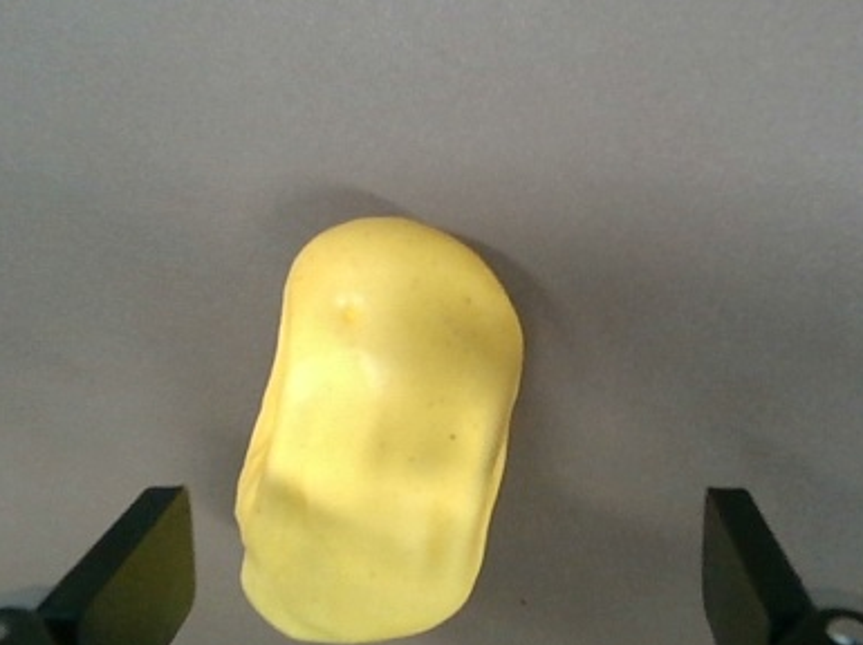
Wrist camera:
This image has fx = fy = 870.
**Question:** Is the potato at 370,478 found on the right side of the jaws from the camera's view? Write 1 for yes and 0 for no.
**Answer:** 0

